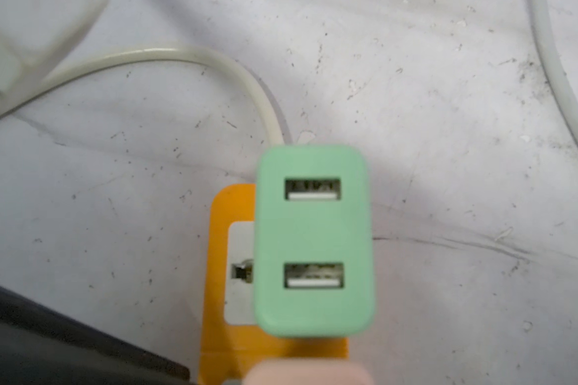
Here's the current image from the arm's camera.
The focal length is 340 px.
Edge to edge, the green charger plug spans 2.5 centimeters.
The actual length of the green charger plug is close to 3.9 centimeters.
